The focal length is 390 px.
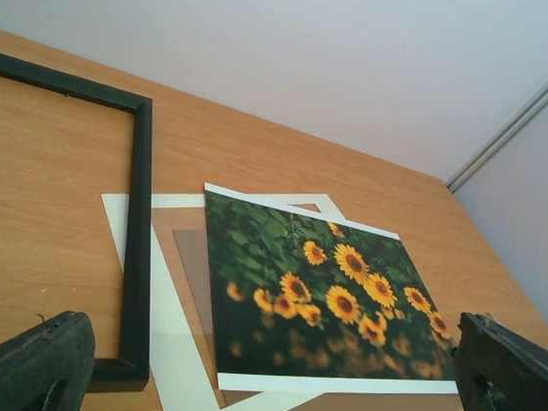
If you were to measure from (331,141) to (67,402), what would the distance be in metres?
0.865

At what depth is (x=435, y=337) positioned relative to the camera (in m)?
0.578

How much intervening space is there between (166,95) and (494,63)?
27.54 inches

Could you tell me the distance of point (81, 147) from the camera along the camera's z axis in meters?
0.503

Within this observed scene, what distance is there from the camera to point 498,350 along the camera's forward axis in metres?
0.076

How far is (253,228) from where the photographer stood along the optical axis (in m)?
0.556

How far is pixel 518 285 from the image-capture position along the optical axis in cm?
87.8

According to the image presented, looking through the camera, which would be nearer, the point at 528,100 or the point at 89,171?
the point at 89,171

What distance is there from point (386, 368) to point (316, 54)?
56.2cm

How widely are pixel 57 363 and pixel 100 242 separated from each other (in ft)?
1.212

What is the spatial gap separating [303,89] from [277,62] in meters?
0.085

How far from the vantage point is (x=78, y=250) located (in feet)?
1.315

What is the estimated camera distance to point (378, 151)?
0.965m

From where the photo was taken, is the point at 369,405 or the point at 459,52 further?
the point at 459,52

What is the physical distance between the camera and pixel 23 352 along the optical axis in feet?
0.234

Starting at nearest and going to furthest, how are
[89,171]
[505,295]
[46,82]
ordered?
[89,171], [46,82], [505,295]

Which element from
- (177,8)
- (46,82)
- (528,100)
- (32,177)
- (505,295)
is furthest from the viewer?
(528,100)

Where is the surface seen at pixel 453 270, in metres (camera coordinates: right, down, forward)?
(0.347, 0.127, 0.749)

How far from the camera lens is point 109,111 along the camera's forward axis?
585 mm

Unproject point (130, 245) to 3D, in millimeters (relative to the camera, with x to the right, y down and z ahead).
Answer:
(-157, 44, 420)

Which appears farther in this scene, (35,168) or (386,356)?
(386,356)

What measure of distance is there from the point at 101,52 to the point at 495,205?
3.153ft

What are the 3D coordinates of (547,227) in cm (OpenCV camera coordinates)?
(61.3, 5.0, 86.2)
